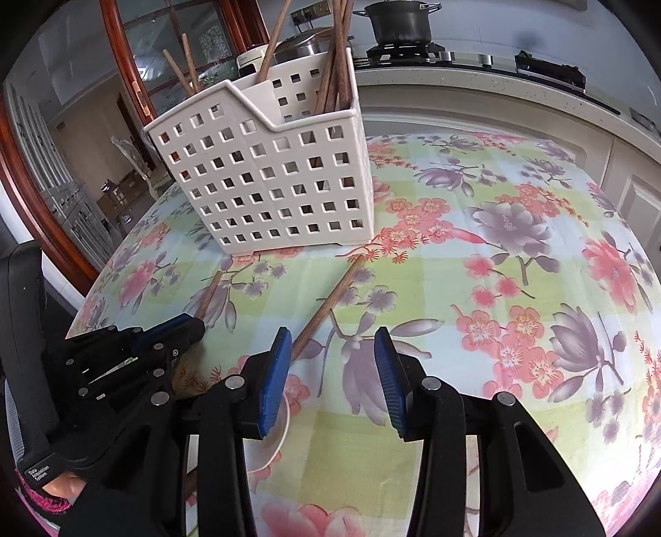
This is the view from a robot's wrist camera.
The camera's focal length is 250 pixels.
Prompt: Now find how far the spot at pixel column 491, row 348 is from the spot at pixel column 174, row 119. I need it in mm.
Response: They're about 252 millimetres apart.

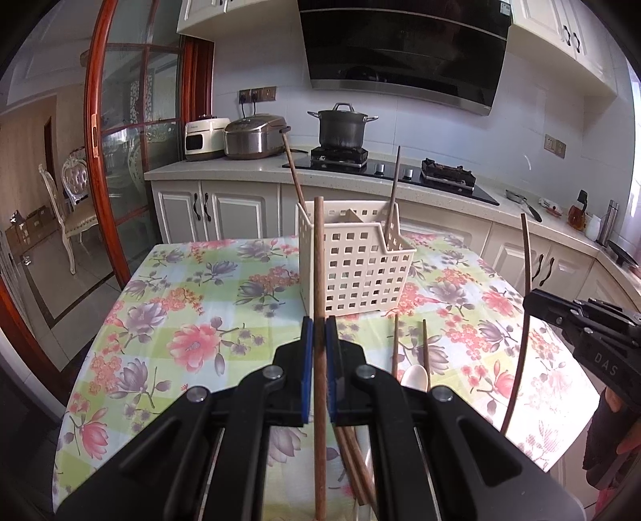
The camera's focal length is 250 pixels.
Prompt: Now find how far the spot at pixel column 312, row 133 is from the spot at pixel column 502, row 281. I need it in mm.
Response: They're about 1189 millimetres apart.

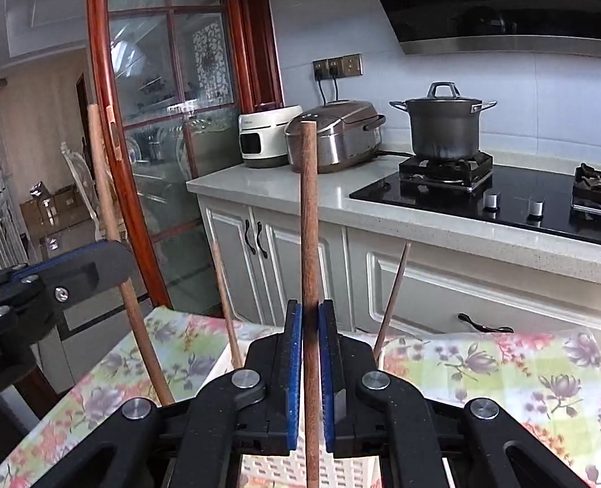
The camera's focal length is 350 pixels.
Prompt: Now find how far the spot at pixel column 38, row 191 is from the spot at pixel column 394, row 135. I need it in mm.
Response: They're about 5408 millimetres apart.

